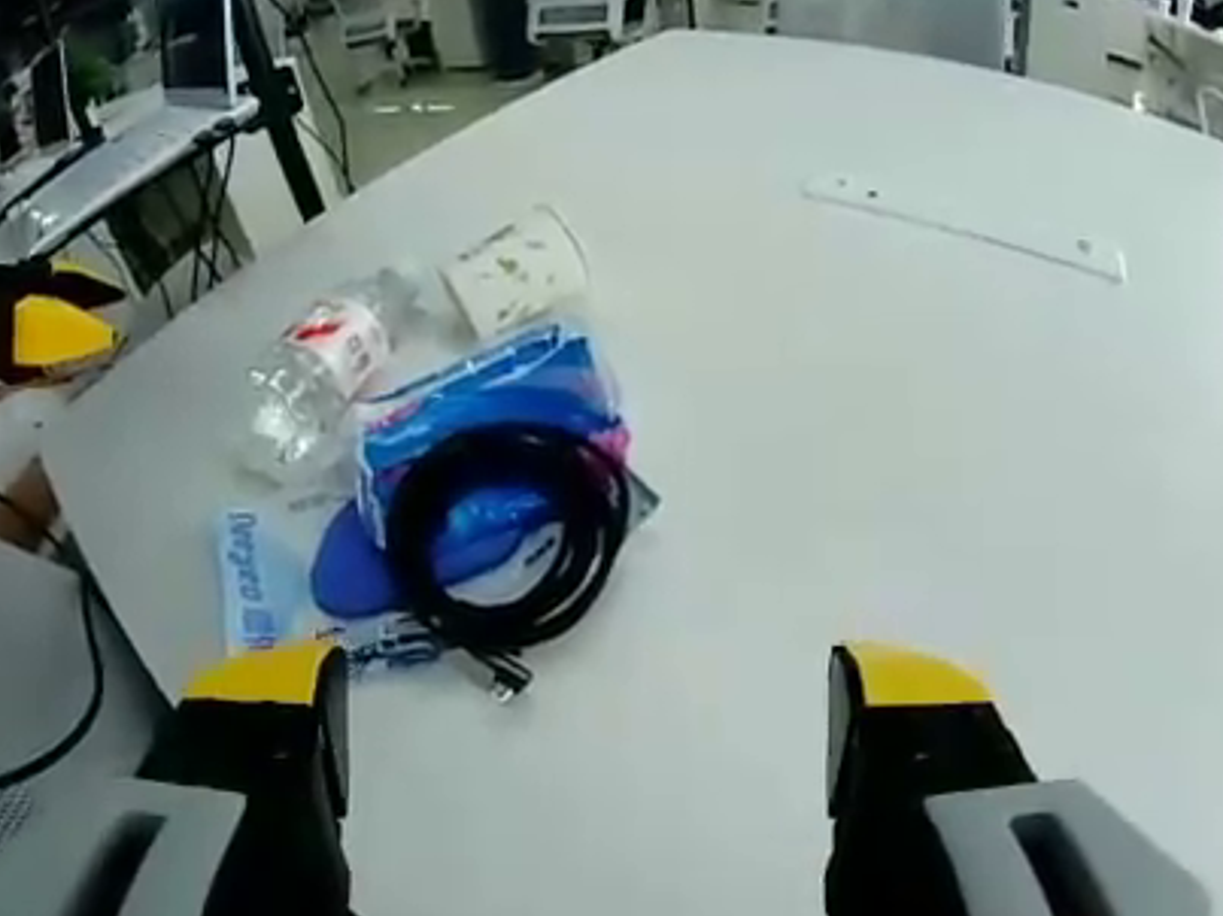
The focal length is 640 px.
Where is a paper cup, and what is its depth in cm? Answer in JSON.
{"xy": [523, 271], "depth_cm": 39.2}
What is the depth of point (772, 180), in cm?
54.3
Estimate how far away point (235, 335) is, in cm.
48.6
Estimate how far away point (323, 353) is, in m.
0.360
